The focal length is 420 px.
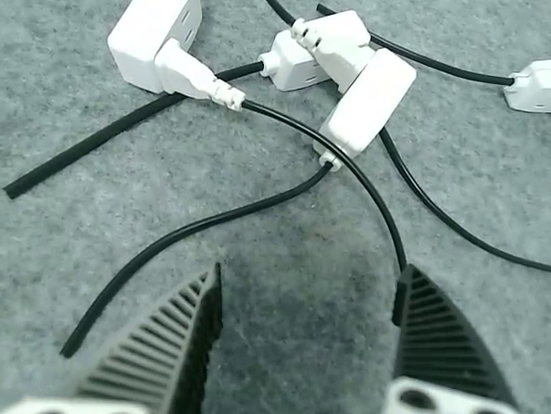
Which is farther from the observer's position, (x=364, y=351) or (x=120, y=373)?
(x=364, y=351)

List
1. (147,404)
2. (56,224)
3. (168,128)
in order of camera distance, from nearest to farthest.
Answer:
(147,404), (56,224), (168,128)

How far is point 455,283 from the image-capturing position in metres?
0.20

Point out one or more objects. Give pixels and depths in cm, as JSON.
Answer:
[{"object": "plug", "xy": [191, 73], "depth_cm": 17.2}]

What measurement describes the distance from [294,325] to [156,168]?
88 mm

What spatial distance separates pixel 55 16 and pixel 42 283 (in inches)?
5.15

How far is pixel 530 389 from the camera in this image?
0.613 feet

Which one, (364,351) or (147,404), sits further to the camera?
(364,351)

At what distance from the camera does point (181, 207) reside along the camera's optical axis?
17.4cm

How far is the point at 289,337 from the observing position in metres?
0.16

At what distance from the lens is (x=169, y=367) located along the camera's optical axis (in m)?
0.08

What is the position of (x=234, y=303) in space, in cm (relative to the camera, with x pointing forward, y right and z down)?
(16.4, -1.6, 3.8)

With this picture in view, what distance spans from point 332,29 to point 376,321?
140 mm

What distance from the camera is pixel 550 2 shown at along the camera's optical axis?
35.9 cm

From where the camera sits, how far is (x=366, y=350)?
0.17m

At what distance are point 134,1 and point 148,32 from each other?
0.63 inches

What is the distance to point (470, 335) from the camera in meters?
0.08

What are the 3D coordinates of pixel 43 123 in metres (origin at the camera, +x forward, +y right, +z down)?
(0.172, -0.097, -0.035)
